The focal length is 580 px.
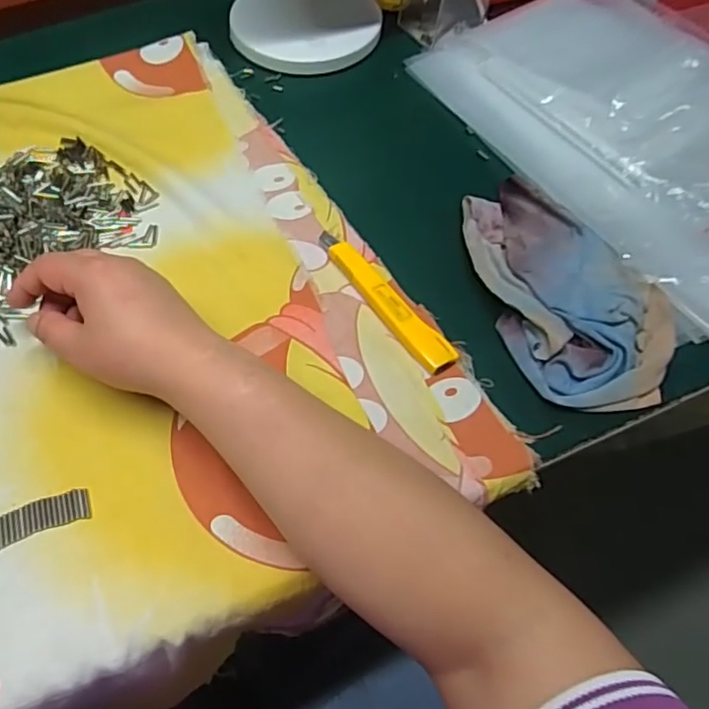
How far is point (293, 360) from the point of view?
0.362 meters

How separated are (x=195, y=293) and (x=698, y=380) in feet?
1.045

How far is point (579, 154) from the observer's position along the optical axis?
48.0 cm

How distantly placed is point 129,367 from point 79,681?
157 mm

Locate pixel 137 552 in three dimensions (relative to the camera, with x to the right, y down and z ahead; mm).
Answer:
(-116, 106, 289)

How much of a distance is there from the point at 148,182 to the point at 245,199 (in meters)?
0.076

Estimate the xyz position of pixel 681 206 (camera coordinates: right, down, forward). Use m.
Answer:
(0.214, -0.098, 0.444)

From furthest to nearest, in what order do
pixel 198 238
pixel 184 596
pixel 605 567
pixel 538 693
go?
pixel 605 567
pixel 198 238
pixel 184 596
pixel 538 693

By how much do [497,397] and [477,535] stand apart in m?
0.119

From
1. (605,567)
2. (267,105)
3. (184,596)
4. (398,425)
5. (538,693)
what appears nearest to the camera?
(538,693)

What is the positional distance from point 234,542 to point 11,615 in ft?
0.388

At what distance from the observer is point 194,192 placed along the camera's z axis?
1.410 feet

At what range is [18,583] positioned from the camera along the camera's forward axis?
0.894 ft

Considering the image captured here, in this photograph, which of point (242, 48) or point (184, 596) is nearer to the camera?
point (184, 596)

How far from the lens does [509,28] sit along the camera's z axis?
549mm

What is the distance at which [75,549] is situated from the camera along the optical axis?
286mm

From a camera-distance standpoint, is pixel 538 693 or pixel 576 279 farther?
pixel 576 279

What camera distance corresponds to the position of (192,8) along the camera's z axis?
0.534 meters

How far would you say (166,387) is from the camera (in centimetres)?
28.7

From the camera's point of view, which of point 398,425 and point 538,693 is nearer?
point 538,693

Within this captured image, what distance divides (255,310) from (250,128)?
180 millimetres

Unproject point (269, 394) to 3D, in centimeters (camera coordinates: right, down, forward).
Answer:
(-4.4, 2.0, 28.7)

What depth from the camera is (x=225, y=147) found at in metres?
0.459
